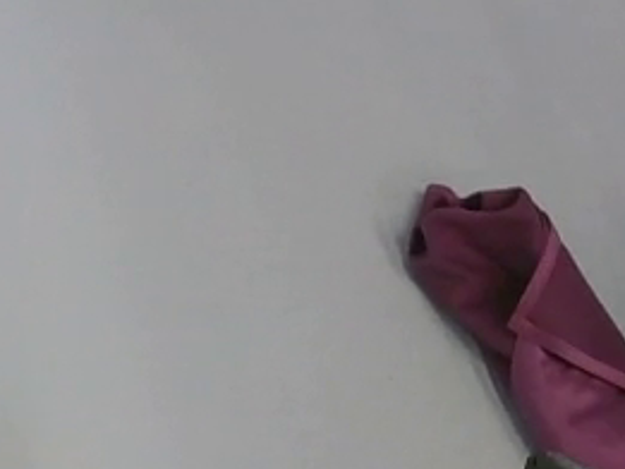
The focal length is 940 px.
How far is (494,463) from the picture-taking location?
1.612 feet

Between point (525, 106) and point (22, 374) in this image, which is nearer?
point (22, 374)

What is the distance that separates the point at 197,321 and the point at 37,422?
0.327 feet

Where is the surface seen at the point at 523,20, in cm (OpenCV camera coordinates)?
(15.6, -15.8, 73.5)

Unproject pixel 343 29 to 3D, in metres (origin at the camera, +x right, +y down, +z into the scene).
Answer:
(0.020, -0.134, 0.647)

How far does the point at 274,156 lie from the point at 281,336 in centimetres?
12.0

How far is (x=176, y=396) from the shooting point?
444 millimetres

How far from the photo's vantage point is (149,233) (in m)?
0.493

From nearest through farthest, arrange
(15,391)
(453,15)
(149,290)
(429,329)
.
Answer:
(15,391)
(149,290)
(429,329)
(453,15)

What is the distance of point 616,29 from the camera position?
77.9 centimetres

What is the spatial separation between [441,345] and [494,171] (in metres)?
0.150

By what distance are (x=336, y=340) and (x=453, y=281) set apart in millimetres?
80

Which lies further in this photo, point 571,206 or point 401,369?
point 571,206

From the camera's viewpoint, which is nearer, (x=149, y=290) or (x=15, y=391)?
(x=15, y=391)

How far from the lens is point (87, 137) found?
0.512 m

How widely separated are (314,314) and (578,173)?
24.8 cm

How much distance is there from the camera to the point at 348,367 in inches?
19.36

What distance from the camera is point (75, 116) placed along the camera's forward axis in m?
0.518

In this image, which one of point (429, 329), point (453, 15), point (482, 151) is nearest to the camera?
point (429, 329)

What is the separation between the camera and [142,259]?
48.1 cm

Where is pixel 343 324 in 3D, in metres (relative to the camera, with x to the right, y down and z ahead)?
(0.016, 0.048, 0.506)

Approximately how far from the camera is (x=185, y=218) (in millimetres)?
507
